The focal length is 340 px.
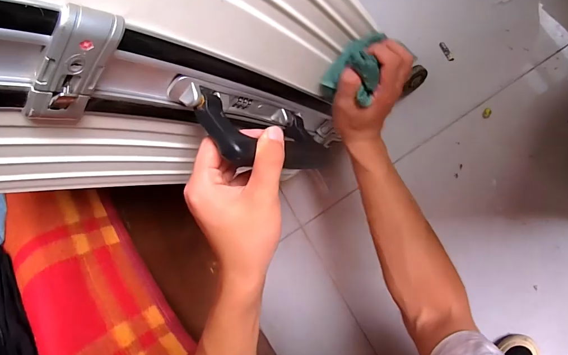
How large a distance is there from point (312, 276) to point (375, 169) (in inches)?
14.63

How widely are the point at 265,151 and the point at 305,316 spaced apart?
54.2cm

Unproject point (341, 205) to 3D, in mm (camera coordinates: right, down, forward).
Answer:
(113, 54, 672)

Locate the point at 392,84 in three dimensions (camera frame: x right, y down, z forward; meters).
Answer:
(0.112, -0.101, 0.343)

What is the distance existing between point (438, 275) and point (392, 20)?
0.506 metres

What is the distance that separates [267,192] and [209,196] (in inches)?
1.69

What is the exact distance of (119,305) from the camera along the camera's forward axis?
1.592 ft

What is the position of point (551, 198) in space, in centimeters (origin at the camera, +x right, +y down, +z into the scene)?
(45.5, 2.3, 45.7)

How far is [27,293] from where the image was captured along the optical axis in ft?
1.287

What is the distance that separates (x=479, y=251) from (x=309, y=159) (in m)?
0.375

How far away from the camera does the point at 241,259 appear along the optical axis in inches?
9.99

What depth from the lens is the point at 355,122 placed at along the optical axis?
37.3cm

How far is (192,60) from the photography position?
242 millimetres

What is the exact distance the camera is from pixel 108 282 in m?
0.497

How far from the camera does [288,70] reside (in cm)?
33.9

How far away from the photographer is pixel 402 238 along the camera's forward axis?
0.356 metres

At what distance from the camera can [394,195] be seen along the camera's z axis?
1.225 ft
